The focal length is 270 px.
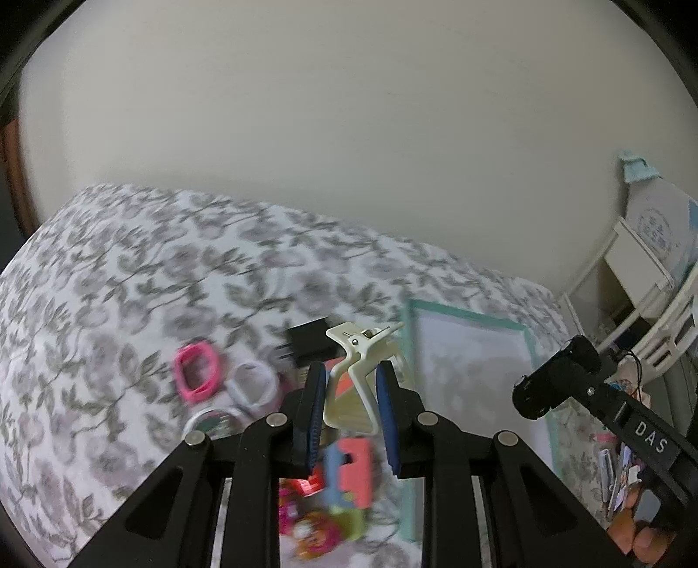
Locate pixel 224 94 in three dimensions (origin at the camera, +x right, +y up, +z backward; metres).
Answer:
(-0.228, 0.379, -0.347)

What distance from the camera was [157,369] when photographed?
0.233 meters

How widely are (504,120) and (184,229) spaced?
23.06 inches

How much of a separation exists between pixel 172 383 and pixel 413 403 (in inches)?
10.22

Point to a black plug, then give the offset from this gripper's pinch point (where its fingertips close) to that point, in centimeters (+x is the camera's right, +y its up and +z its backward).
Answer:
(309, 345), offset (-4.0, -1.2, -14.5)

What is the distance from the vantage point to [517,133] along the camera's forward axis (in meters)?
0.339

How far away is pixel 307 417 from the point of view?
0.257 feet

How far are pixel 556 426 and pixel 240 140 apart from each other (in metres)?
0.738

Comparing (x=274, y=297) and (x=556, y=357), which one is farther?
(x=274, y=297)

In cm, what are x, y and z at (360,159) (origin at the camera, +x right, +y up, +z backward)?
(2.1, 24.5, -42.4)

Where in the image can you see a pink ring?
(196,371)

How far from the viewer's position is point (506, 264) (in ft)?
1.728

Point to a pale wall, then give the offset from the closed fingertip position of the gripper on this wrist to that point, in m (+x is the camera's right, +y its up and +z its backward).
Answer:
[349,122], offset (0.003, 0.334, -0.251)

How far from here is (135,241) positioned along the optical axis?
13.35 inches

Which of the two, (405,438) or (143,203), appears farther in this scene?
(143,203)

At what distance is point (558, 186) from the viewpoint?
1.255 ft

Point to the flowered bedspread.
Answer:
[109,279]

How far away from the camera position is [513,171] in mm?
389

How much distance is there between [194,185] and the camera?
0.467 meters

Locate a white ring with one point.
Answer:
(255, 384)

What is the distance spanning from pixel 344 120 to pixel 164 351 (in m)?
0.433
